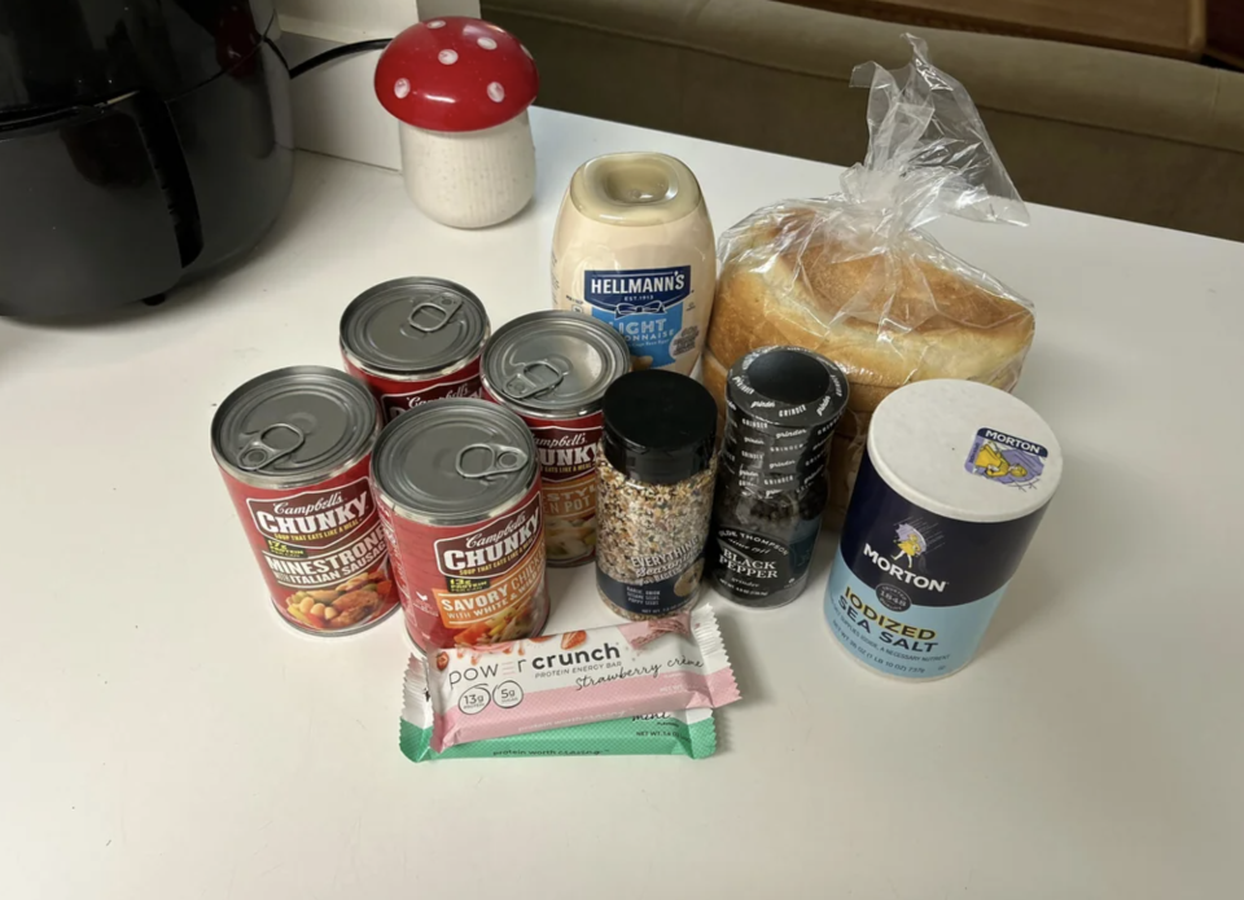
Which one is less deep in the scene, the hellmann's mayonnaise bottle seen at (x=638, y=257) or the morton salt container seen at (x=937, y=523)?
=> the morton salt container
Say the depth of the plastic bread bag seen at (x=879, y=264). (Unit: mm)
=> 713 mm
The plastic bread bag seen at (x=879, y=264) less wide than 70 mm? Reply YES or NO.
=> NO
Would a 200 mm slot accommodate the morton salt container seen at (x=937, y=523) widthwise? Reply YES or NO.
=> YES
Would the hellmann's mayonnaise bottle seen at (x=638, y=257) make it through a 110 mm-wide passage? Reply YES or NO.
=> YES
